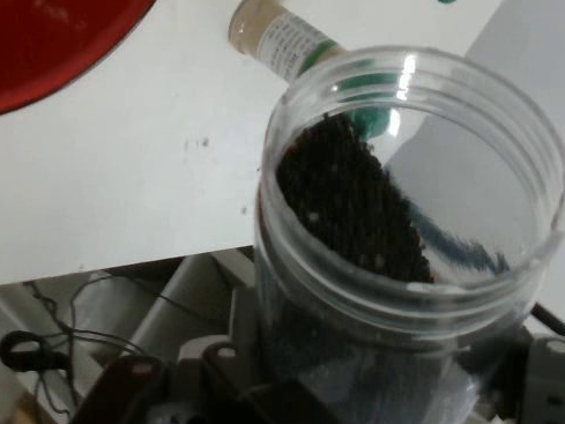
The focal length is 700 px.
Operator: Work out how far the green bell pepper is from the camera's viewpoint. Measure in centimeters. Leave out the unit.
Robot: no green bell pepper in this image
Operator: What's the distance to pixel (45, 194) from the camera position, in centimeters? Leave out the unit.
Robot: 37.5
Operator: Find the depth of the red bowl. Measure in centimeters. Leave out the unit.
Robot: 24.0
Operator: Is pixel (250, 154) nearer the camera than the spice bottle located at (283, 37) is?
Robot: no
